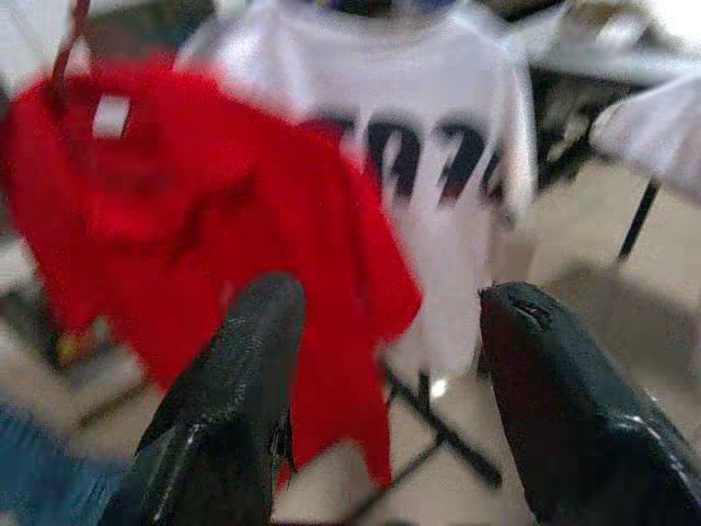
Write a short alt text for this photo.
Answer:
Two black gripper fingers point toward hanging shirts in a blurry indoor scene.
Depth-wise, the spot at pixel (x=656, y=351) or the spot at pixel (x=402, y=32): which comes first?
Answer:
spot at pixel (x=402, y=32)
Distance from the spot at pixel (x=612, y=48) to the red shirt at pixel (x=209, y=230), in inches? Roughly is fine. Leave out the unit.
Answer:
19
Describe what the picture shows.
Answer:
A blurry view past two dark gripper fingers shows a bright red shirt hanging beside a white shirt with dark lettering or numbers, with black metal legs and a pale floor behind them.
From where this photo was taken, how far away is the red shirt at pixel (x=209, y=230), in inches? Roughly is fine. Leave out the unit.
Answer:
15
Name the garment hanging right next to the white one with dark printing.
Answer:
the red shirt
